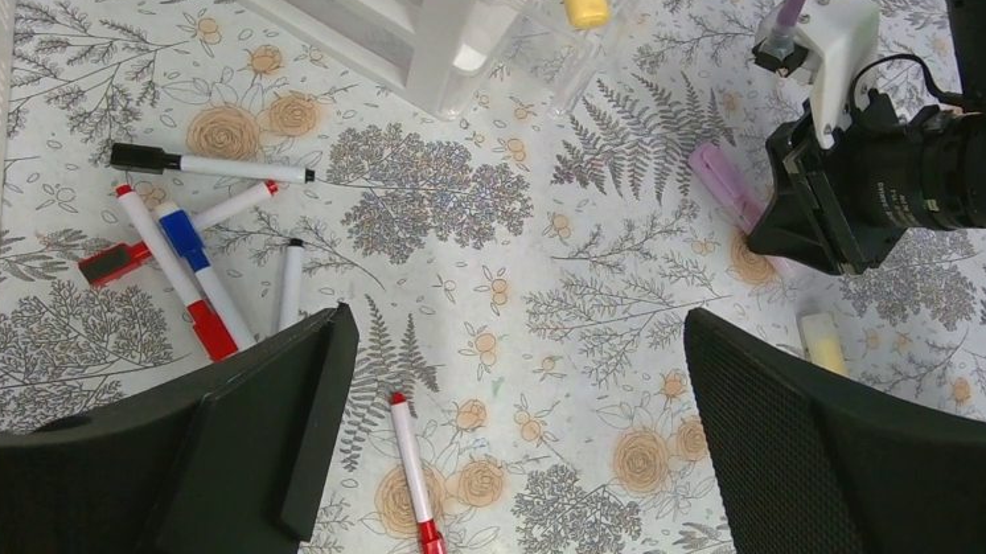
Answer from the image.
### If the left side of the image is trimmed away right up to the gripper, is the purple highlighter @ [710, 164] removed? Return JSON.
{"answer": "no"}

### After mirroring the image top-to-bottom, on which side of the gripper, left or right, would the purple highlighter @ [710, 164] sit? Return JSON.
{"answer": "right"}

